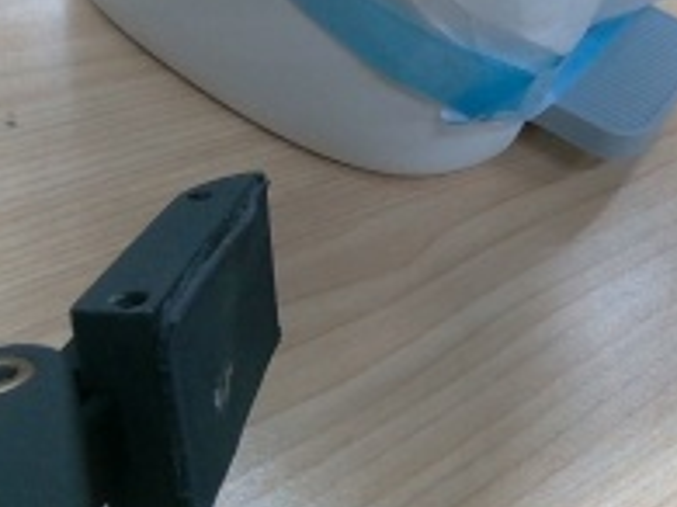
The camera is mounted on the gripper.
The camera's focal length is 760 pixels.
Which of pixel 78,43 or pixel 88,383 is the shorter distance from the camera? -> pixel 88,383
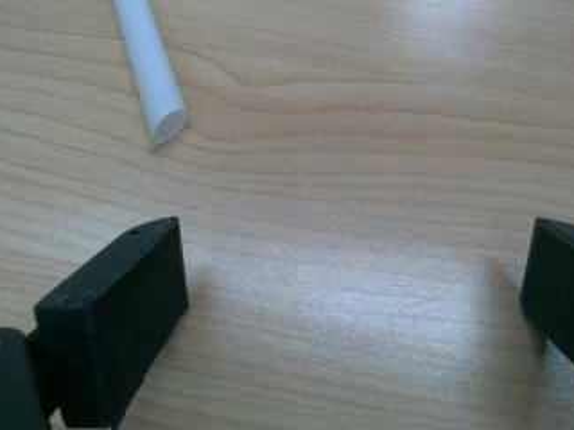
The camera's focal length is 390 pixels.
Which of pixel 542,282 or pixel 110,205 is the shorter distance from the camera? -> pixel 542,282
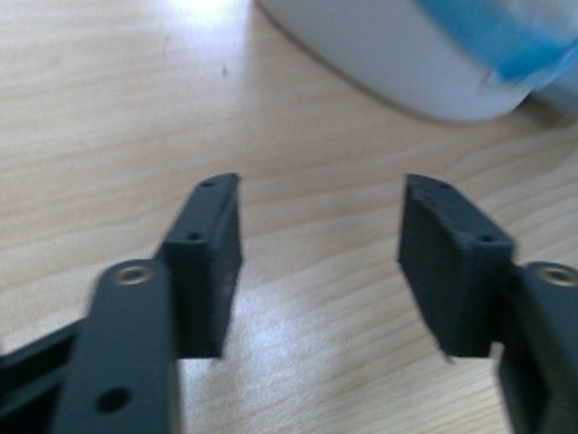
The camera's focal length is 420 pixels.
Which of pixel 24,41 or pixel 434,290 is the shorter distance from the camera? -> pixel 434,290
